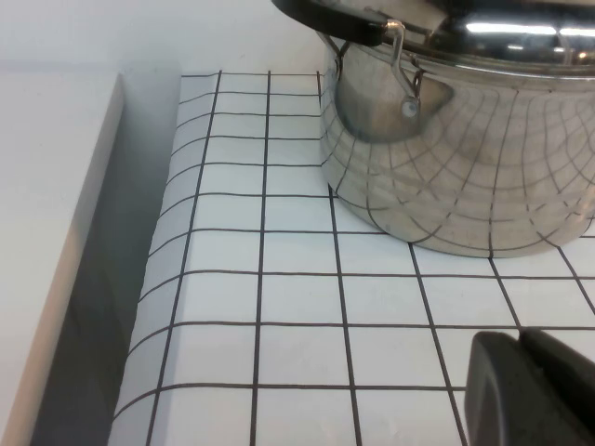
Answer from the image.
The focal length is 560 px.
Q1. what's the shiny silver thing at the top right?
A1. It's a metal cooking pot with a clamp on its side.

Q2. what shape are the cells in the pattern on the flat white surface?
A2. The cells are roughly square, formed by a grid of dark lines.

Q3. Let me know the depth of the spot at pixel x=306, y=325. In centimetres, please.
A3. 31.7cm

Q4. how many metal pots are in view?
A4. Just one.

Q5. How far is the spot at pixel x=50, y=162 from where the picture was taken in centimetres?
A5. 44.8cm

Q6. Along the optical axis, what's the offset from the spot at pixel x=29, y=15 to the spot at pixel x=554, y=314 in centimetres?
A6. -20.8cm

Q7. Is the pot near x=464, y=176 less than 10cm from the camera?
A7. no

